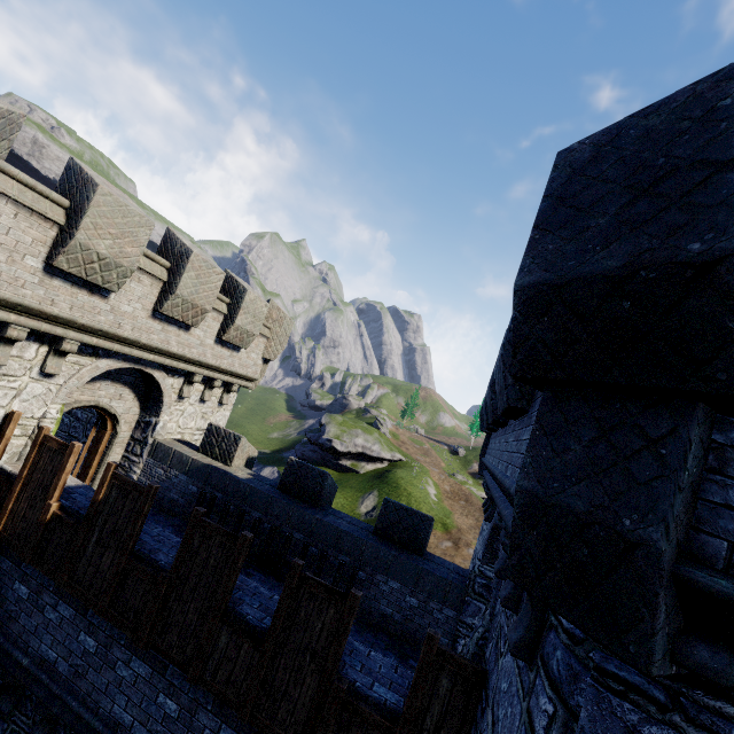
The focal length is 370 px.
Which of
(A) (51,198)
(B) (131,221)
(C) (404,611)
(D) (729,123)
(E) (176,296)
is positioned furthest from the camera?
(E) (176,296)

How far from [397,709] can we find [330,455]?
4947cm

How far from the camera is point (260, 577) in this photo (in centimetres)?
892

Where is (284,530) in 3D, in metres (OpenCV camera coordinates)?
(-2.12, 4.23, 9.51)

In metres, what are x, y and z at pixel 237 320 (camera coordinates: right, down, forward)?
(-4.15, -1.49, 11.80)

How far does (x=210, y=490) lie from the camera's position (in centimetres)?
1031

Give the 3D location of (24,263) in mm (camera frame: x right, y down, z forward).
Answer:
(-6347, -1924, 6805)

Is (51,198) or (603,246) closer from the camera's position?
(603,246)

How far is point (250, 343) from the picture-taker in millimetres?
12977

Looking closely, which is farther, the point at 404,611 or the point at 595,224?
the point at 404,611

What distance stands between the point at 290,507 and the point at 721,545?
29.7ft

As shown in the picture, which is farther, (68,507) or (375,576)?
(375,576)

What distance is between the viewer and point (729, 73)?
6.36ft

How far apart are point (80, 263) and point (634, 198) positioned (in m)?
8.99

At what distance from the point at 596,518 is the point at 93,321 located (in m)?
9.83

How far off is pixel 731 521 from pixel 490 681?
379cm

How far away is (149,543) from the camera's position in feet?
22.2

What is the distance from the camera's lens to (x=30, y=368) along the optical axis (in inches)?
307

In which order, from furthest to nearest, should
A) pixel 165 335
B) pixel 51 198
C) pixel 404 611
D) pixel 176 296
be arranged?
pixel 165 335 > pixel 176 296 > pixel 404 611 > pixel 51 198

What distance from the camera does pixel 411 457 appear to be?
58.2m

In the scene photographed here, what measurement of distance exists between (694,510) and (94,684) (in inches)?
345

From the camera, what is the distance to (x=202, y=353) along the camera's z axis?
11.5 meters

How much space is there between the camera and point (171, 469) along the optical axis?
1079cm
